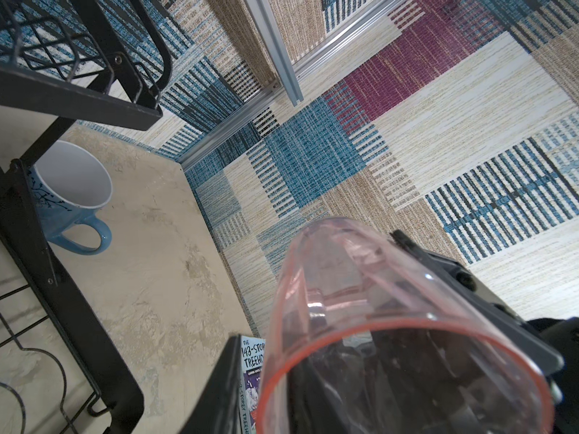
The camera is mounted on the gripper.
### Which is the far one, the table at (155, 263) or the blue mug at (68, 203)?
The table, I'd say.

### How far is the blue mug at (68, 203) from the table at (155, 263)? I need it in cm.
That's roughly 23.2 centimeters.

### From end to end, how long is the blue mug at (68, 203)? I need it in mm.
I'd say 120 millimeters.

